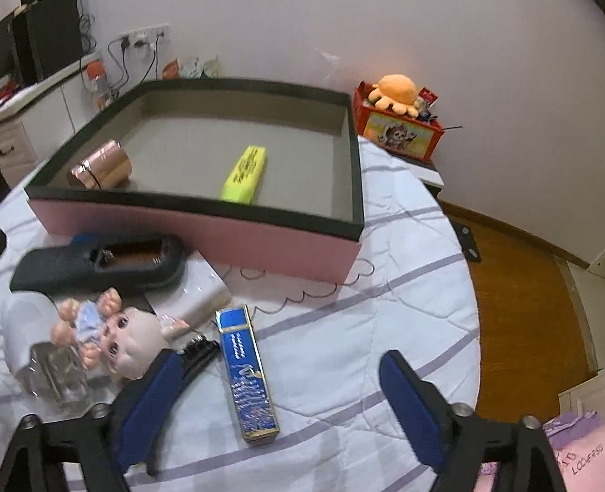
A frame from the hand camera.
| farther from viewpoint the doll seen at column 120, row 331 vs pixel column 269, row 245 | Pixel column 269, row 245 |
| farther from viewpoint pixel column 371, row 472 vs the black remote seen at column 97, row 268 | The black remote seen at column 97, row 268 |
| farther from viewpoint pixel column 399, row 265 vs the black hair clip seen at column 193, row 354 | Pixel column 399, row 265 |
| farther from viewpoint the blue case seen at column 248, row 377 vs the white block seen at column 197, row 295 | The white block |
